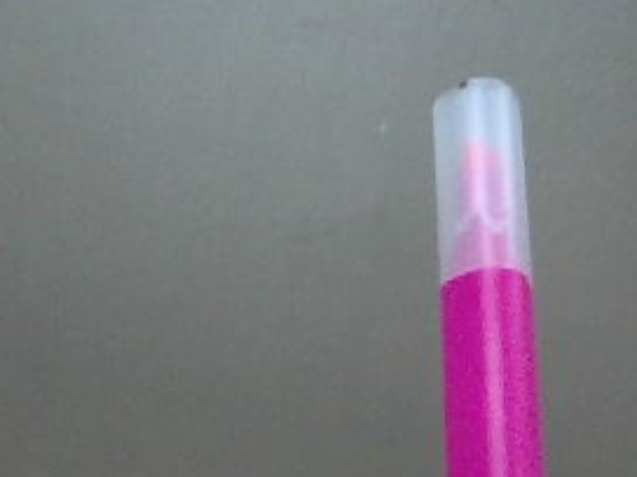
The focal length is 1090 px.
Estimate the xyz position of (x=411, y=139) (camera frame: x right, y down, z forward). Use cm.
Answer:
(2.6, -2.8, 30.8)

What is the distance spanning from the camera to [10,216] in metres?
0.320

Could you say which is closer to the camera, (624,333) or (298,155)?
(624,333)

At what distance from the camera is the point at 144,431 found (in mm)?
301

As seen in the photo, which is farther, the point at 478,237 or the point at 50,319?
the point at 50,319

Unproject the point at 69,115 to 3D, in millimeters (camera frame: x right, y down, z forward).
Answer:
(-70, -34, 325)

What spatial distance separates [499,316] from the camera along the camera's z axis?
165 millimetres

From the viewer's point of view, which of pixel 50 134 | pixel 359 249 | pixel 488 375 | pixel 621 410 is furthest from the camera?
pixel 50 134

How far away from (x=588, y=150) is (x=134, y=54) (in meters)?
0.132

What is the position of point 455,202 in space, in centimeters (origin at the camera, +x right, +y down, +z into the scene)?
(2.2, -0.6, 17.8)

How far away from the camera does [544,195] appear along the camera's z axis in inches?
11.79

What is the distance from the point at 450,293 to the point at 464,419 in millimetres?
22

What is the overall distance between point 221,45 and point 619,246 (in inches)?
4.98

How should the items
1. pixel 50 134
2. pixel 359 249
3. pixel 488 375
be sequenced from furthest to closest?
pixel 50 134 → pixel 359 249 → pixel 488 375

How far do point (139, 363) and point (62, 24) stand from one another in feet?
0.334

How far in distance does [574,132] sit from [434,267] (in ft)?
0.179

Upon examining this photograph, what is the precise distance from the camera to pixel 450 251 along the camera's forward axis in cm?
17.4

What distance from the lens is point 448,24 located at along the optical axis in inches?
12.36

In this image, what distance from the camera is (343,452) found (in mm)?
292

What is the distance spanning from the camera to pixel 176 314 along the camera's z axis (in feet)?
1.008

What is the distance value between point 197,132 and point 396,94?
5.7cm

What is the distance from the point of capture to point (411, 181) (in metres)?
0.306
